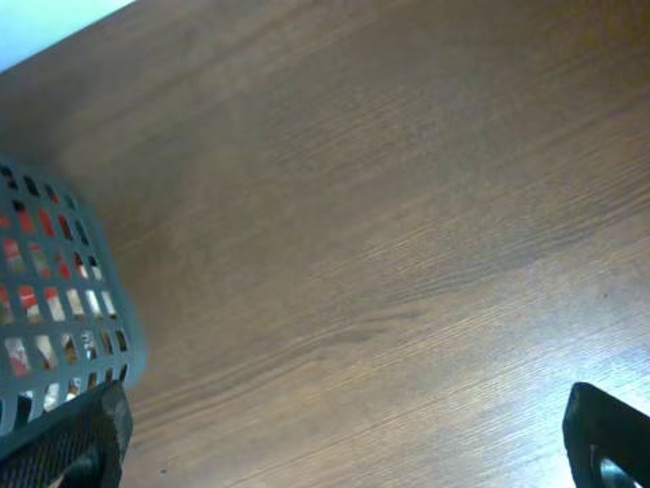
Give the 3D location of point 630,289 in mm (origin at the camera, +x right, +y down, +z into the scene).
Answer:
(264, 39, 364)

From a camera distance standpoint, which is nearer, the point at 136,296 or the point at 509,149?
the point at 509,149

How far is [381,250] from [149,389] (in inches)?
10.15

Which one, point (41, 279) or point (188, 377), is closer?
point (41, 279)

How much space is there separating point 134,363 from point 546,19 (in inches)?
19.66

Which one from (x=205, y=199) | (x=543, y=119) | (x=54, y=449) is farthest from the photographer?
(x=205, y=199)

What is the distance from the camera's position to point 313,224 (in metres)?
0.419

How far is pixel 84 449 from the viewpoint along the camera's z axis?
3.19 inches

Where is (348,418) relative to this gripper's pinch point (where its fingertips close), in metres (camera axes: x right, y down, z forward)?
(0.017, 0.122, 0.299)

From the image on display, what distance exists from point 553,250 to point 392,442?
222 mm

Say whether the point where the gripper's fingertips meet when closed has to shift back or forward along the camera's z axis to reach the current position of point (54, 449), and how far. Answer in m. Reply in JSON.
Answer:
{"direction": "back", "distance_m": 0.021}

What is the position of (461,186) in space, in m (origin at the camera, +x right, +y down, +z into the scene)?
(0.126, -0.053, 0.399)

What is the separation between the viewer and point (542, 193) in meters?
0.386

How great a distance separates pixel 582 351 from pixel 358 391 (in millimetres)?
198

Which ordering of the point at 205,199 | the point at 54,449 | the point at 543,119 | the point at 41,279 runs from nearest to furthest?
the point at 54,449, the point at 41,279, the point at 543,119, the point at 205,199

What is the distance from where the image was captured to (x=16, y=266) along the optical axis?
1.027 feet

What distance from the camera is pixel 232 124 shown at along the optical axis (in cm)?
44.5

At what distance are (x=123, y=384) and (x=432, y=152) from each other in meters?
0.350

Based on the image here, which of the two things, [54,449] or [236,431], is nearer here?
[54,449]

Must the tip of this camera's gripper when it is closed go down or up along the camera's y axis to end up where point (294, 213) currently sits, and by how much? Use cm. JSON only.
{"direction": "up", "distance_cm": 6.4}

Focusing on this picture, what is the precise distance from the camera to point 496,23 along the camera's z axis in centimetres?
41.1

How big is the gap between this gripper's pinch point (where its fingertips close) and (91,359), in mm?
301

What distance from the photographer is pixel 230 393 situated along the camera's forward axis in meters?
0.414

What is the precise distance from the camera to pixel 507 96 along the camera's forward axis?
401 millimetres

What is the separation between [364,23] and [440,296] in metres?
0.277

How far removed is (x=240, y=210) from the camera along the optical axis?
43.3 cm

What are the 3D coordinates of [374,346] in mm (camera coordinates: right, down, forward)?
(45, 92, 396)
